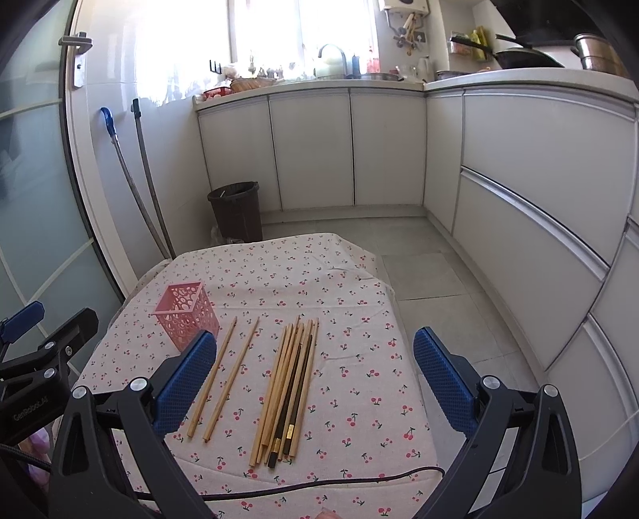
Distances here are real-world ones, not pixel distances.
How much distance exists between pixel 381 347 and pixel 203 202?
1.17 m

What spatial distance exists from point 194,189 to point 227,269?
77.4 centimetres

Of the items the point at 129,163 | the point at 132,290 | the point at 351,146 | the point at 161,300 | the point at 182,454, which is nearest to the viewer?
the point at 182,454

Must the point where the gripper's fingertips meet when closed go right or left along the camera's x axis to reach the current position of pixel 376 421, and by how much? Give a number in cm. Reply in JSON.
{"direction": "right", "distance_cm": 7.5}

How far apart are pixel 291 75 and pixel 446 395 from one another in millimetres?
1922

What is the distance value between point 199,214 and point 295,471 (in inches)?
47.60

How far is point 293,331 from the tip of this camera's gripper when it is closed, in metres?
0.28

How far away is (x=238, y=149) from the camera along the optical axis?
1.16 metres

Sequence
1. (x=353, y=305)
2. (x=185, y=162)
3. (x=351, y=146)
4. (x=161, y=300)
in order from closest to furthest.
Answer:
(x=161, y=300)
(x=353, y=305)
(x=185, y=162)
(x=351, y=146)

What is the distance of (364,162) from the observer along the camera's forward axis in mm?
1183

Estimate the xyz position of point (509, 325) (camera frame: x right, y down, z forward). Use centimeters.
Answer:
(64.5, 20.6, 61.1)

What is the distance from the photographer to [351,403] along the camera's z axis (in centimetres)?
28.3

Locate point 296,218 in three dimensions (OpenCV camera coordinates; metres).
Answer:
(-0.108, -0.260, 1.381)

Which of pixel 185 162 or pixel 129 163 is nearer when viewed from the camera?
pixel 129 163

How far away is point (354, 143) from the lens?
1.13 meters

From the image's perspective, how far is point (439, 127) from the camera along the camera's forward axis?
2.983 feet

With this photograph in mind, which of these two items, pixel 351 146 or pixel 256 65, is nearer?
pixel 351 146

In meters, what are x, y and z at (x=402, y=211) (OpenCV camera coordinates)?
(0.501, -0.302, 1.331)

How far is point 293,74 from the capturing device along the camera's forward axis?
1.37m

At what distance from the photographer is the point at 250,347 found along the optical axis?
377 mm

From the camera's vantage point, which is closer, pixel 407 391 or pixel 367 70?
pixel 407 391

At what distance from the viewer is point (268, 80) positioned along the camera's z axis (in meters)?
1.07

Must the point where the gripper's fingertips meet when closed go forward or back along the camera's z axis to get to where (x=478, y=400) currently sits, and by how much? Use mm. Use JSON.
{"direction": "back", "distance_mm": 71}

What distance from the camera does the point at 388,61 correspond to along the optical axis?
1.23 m

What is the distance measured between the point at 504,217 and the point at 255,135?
1156 mm

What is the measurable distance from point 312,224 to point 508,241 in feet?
3.27

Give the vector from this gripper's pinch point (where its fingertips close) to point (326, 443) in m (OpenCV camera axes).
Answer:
(0.012, 0.179, 0.110)
